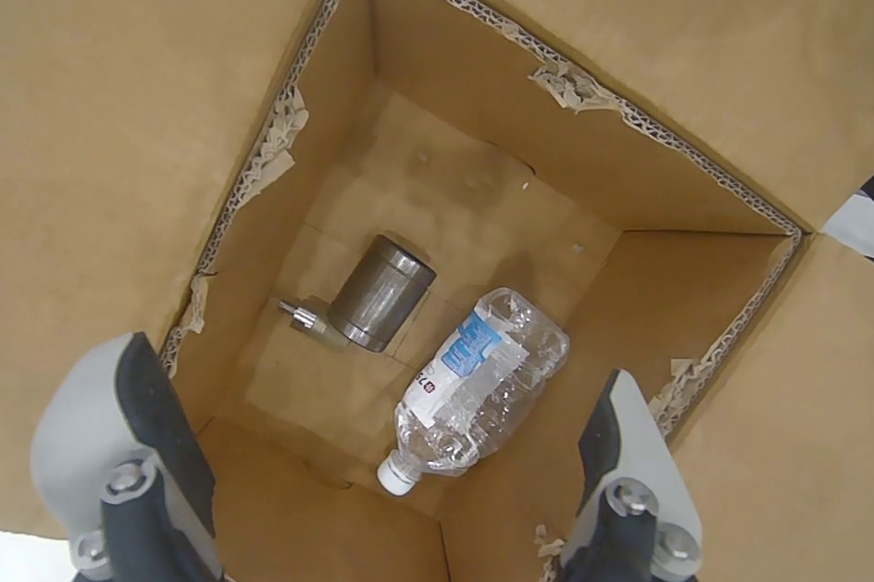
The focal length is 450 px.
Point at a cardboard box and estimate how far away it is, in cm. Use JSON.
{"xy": [118, 100], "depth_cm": 15.1}
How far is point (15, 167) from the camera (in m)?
0.149
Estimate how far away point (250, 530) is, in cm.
27.9
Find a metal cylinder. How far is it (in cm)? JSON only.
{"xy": [382, 290], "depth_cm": 30.0}
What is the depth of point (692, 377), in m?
0.213
